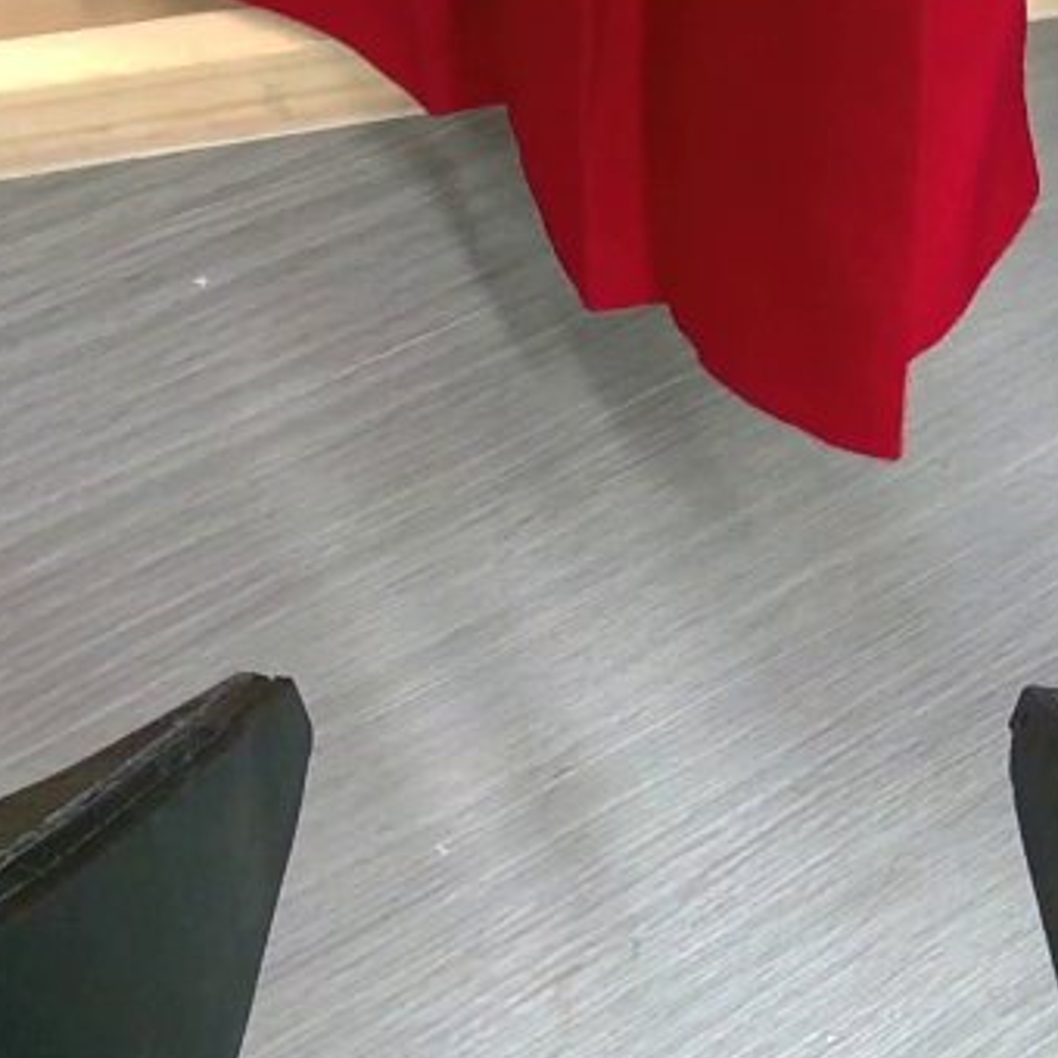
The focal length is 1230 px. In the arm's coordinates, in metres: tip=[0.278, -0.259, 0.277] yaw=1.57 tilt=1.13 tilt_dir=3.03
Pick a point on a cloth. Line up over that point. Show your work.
Cloth: at (745, 26)
Where the gripper would land: (485, 806)
Gap right in the picture ≈ 0.032 m
Gap up in the picture ≈ 0.149 m
Picture right, in the arm's axes = (cos(yaw), sin(yaw)) = (cos(1.57), sin(1.57)) = (0.001, 1.000)
Picture up, in the arm's axes = (-sin(yaw), cos(yaw)) = (-1.000, 0.001)
Move = gap right × picture right + gap up × picture up = 0.032 × (0.001, 1.000) + 0.149 × (-1.000, 0.001) = (-0.149, 0.032) m
Goal = tip + move = (0.278, -0.259) + (-0.149, 0.032) = (0.129, -0.227) m
Length of the move = √((-0.149)² + 0.032²) = 0.152 m
Lined up before moving (within 0.02 m)? 0.152 ≥ 0.02, so no
